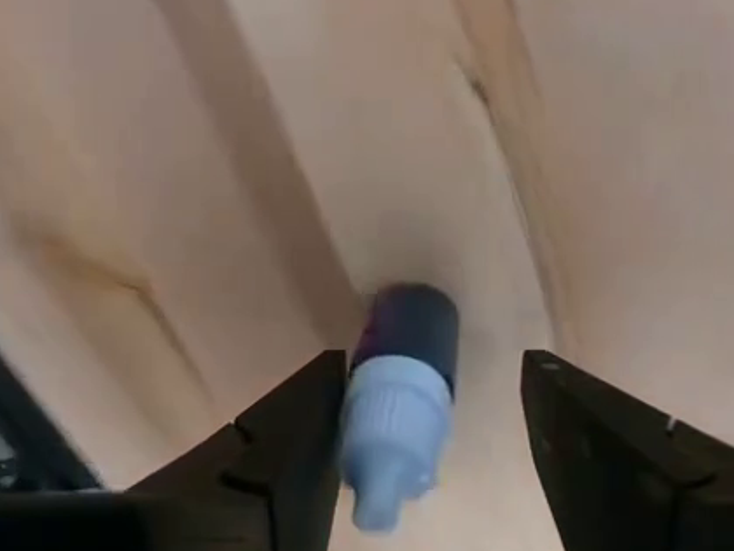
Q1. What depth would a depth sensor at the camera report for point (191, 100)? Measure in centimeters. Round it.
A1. 11

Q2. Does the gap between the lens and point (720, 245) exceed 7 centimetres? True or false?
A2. True.

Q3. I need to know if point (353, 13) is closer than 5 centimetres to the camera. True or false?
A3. False.

